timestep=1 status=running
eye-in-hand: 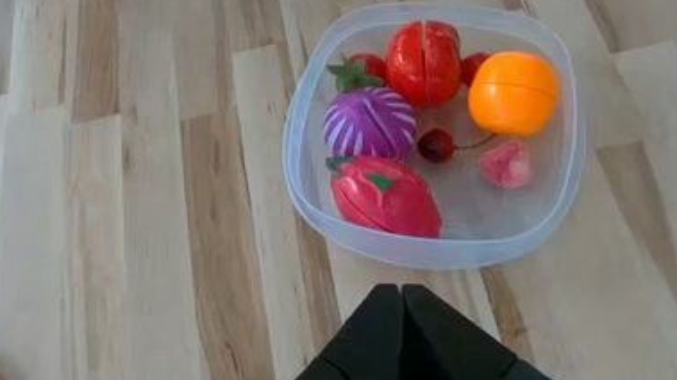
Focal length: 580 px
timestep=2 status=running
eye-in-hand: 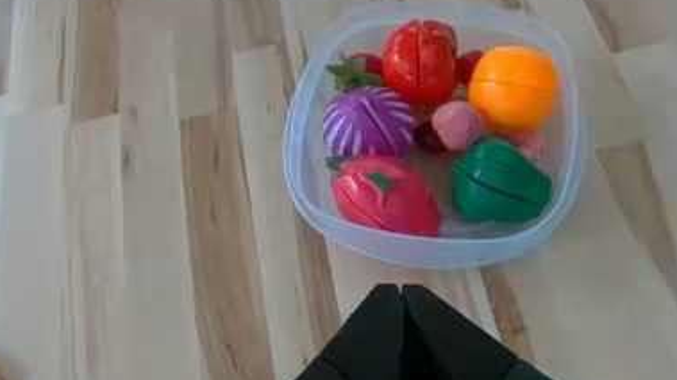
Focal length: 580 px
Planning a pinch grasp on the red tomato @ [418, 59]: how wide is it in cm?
4.7 cm
